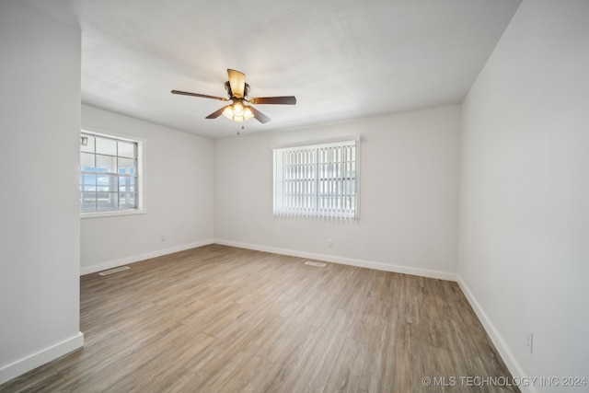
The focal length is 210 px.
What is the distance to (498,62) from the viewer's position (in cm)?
187

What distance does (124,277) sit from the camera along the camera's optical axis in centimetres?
323

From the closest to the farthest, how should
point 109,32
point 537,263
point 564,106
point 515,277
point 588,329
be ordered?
point 588,329 < point 564,106 < point 537,263 < point 515,277 < point 109,32

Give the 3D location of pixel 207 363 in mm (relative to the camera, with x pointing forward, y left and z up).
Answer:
(1624, 662, -1268)

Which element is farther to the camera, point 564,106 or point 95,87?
point 95,87

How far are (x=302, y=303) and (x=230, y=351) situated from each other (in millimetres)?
1008

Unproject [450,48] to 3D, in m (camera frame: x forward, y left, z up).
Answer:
(1.95, -1.43, 1.36)

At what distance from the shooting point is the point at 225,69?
2285mm

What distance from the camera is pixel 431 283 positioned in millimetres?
3119

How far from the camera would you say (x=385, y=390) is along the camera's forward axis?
1400 millimetres

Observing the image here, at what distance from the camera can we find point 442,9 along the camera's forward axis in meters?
1.54

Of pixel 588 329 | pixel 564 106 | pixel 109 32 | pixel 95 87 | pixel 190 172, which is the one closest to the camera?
pixel 588 329

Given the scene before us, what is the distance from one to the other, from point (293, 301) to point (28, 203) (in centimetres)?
250

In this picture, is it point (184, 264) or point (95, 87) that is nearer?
point (95, 87)

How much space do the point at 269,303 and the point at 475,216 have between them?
8.48 feet

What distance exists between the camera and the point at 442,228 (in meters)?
3.26

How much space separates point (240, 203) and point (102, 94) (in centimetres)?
302

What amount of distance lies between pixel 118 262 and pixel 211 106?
123 inches

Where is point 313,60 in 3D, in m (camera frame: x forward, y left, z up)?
(2.15, -0.19, 1.37)

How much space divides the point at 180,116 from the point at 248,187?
6.45ft

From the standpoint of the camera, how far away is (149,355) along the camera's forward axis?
5.56 ft

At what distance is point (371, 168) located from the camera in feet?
12.2
